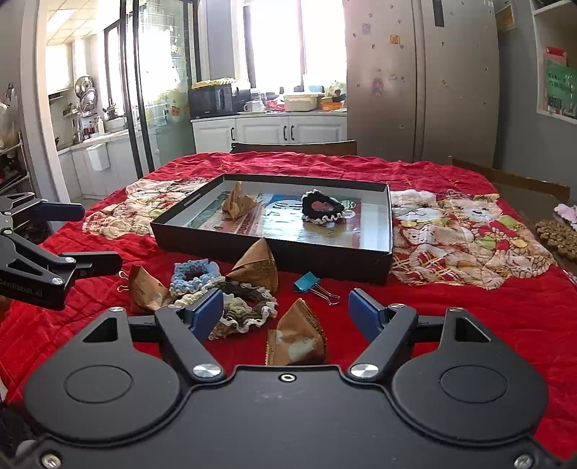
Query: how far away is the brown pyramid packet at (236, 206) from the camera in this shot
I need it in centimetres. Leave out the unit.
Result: 40.7
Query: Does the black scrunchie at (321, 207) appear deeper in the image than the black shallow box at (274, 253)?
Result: yes
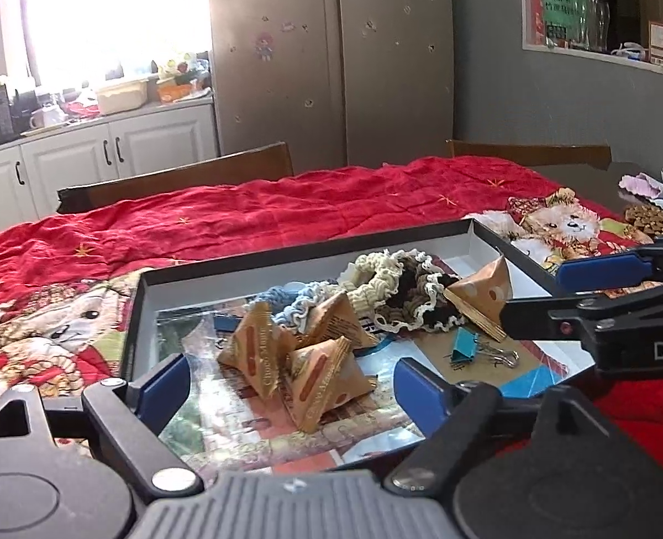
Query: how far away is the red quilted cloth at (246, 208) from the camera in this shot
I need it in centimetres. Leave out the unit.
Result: 52.5
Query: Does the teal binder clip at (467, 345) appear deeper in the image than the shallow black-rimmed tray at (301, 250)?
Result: no
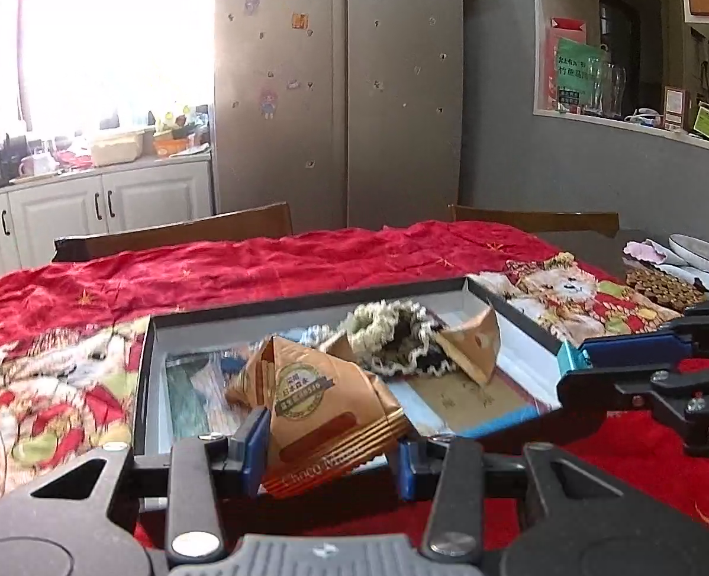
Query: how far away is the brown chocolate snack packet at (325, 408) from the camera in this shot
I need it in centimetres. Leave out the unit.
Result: 13.2
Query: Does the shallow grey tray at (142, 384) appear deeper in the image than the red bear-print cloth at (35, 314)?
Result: no
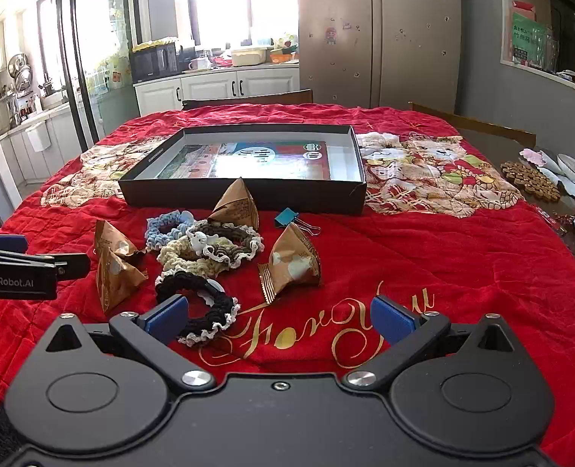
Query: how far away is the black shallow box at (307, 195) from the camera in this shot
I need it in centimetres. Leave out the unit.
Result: 30.9
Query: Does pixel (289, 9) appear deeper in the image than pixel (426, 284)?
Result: yes
